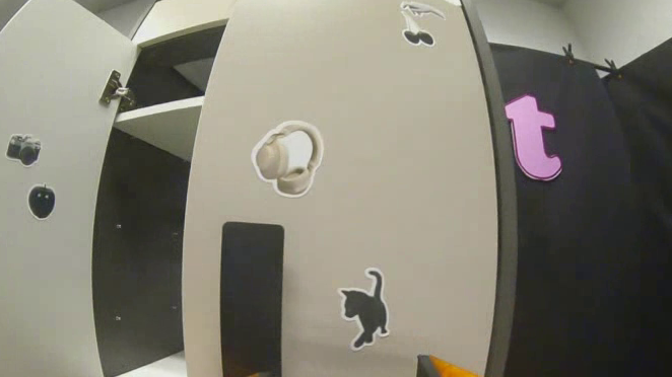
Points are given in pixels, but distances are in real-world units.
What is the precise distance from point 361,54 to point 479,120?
0.132m

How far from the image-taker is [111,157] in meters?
0.406

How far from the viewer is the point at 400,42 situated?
0.291m

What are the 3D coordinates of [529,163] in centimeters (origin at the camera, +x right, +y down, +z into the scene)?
(53.9, -9.6, 79.4)

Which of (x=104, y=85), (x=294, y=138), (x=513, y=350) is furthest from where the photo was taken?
(x=513, y=350)

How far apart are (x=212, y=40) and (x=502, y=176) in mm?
478

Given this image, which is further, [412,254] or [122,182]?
[122,182]

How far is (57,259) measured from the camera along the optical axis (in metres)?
0.286

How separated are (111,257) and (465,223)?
0.478 m

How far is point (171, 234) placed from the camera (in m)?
0.569

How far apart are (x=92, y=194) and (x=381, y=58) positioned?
41.6cm

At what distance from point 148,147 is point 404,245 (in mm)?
480

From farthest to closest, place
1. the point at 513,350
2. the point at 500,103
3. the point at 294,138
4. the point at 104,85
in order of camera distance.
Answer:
the point at 513,350 > the point at 104,85 > the point at 500,103 > the point at 294,138

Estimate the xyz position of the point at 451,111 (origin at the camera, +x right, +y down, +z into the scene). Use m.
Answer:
(0.107, -0.084, 0.283)

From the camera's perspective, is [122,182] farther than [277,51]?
Yes

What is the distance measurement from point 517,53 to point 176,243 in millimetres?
1211

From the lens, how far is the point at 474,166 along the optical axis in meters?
0.275

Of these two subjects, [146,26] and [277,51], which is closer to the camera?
[277,51]

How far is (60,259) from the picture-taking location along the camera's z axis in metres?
0.292

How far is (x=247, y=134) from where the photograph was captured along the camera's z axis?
0.758 ft

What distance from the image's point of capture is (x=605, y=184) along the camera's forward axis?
0.724 metres

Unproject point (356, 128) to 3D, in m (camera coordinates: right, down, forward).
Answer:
(0.017, -0.055, 0.255)

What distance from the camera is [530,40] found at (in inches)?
52.13
